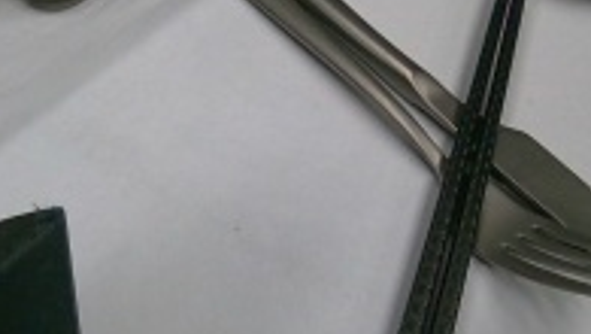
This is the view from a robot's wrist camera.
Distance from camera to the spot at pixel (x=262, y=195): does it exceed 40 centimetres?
no
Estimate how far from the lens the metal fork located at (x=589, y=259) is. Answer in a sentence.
By my estimate, the metal fork located at (x=589, y=259) is 16.4 centimetres from the camera.
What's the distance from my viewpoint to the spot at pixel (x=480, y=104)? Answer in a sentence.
The spot at pixel (x=480, y=104) is at a depth of 20.1 centimetres.
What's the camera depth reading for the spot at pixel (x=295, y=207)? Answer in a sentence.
The distance between the lens and the spot at pixel (x=295, y=207) is 17.7 centimetres.
